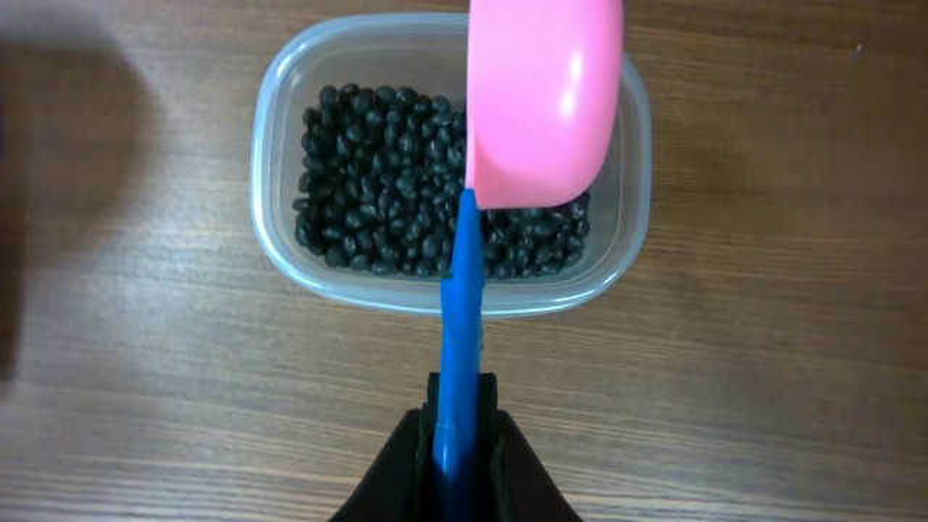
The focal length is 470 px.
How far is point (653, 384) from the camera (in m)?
0.255
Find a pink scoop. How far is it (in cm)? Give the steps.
Position in the image: (543, 42)
Edge pixels: (467, 103), (615, 105)
Span in the image = √((615 - 467)² + (105 - 103)²) = 148 px
Real span ≈ 3.9 cm
Distance from the camera = focal length · real span / span in the image = 470 · 3.9 / 148 = 12.4 cm
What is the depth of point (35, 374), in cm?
26.0
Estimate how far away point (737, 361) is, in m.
0.255
